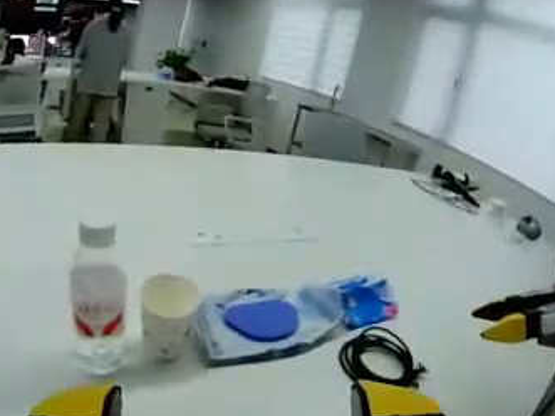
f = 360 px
Question: will need to grip the paper cup at (170, 297), how wide is it
Options: 0.081 meters | 0.126 meters | 0.052 meters | 0.034 meters
Answer: 0.052 meters

Question: Looking at this photo, is the paper cup at (170, 297) or the bottle at (96, 280) farther from where the picture was taken?
Options: the paper cup | the bottle
Answer: the paper cup

Question: What is the maximum extent of the paper cup at (170, 297)?
Options: 0.139 meters | 0.096 meters
Answer: 0.096 meters

